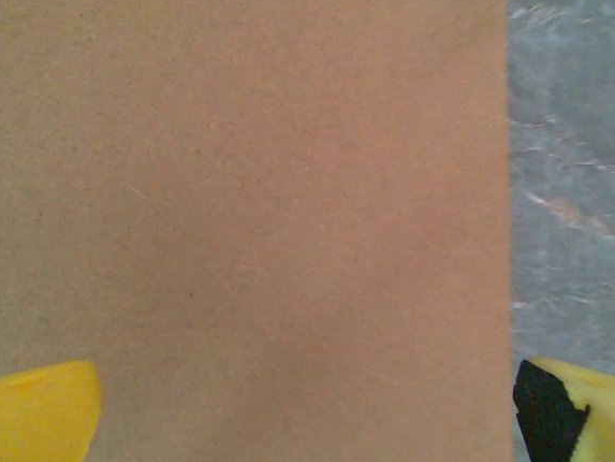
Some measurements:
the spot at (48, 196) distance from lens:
127 mm
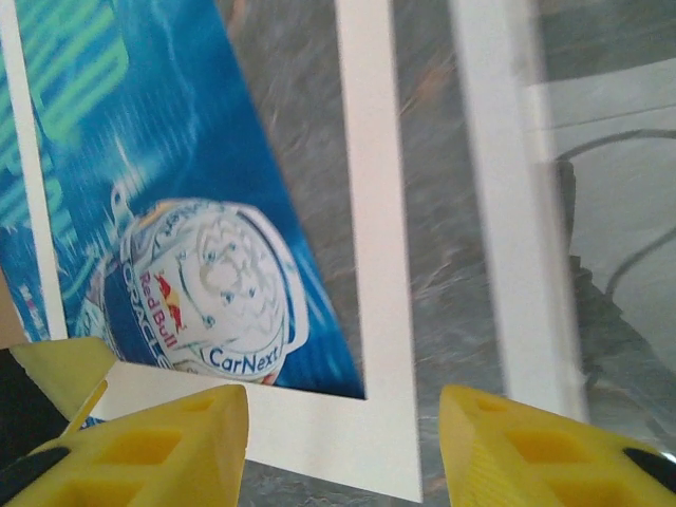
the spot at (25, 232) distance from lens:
328 mm
